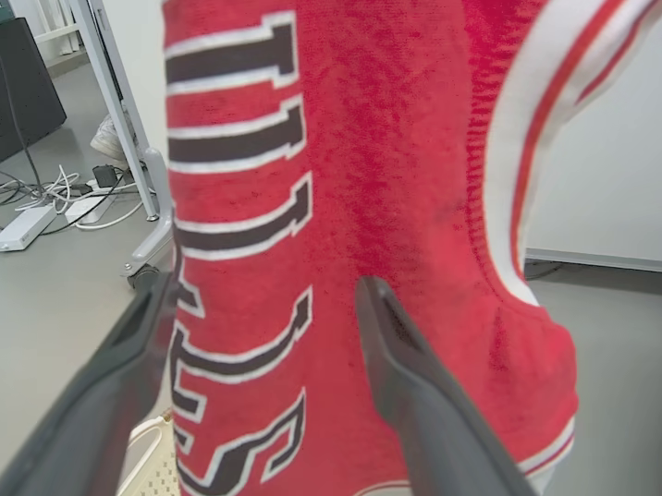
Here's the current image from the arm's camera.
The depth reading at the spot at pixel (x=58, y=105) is 1.971 metres.
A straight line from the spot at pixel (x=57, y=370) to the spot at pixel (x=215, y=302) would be 0.820 metres long.
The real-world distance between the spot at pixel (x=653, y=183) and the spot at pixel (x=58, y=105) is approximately 2.229 metres.
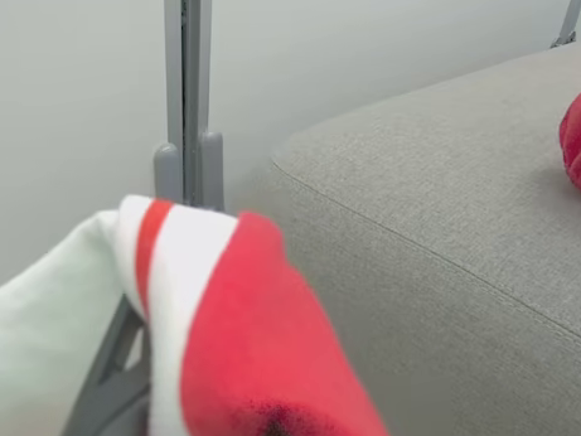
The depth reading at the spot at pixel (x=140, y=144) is 0.795 metres.
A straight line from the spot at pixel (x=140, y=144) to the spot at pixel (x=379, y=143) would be 0.349 metres long.
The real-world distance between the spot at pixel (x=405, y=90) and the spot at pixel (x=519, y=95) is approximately 0.514 metres.
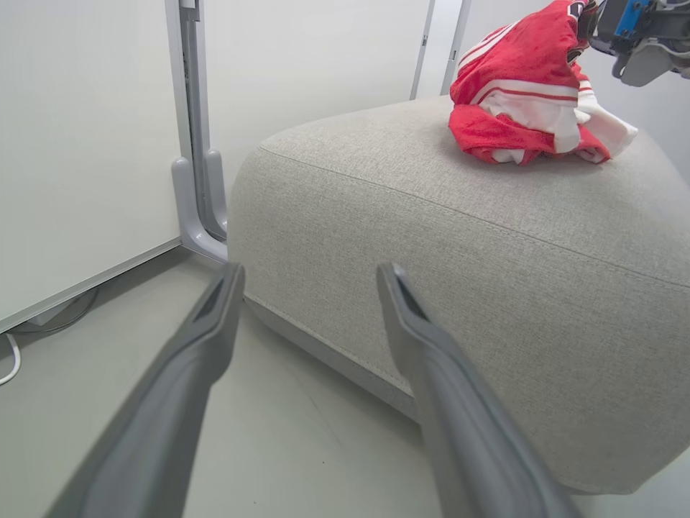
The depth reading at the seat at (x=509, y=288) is 0.305 metres.
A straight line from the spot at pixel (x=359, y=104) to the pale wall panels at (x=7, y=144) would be 0.946 metres long.
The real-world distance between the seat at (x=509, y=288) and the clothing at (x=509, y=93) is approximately 0.194 metres.
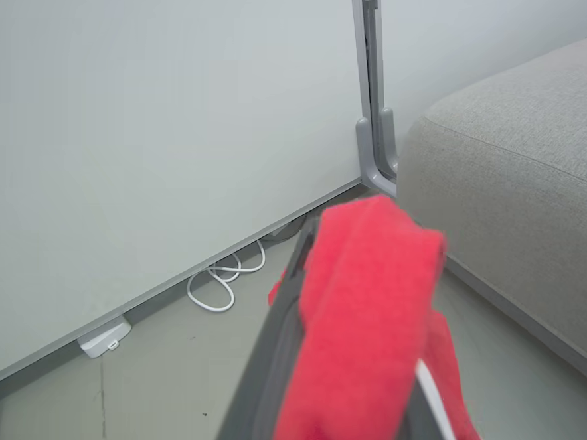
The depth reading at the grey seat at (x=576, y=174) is 0.317 metres.
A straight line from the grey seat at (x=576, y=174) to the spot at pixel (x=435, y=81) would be 0.608 metres long.
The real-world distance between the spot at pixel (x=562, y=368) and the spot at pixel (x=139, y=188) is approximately 0.774 metres.
